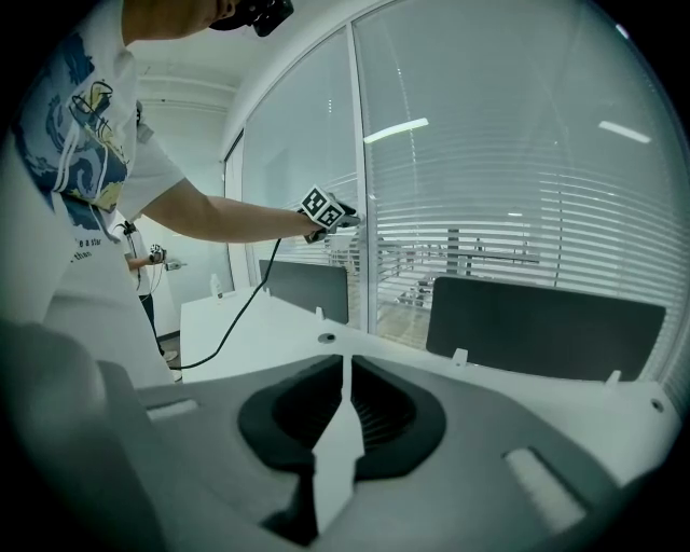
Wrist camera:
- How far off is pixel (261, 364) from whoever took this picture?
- Roughly 0.439 m.
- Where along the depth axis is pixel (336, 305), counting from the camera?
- Roughly 0.657 m.
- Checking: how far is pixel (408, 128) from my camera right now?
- Roughly 0.393 m.
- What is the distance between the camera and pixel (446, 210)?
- Roughly 0.389 m.
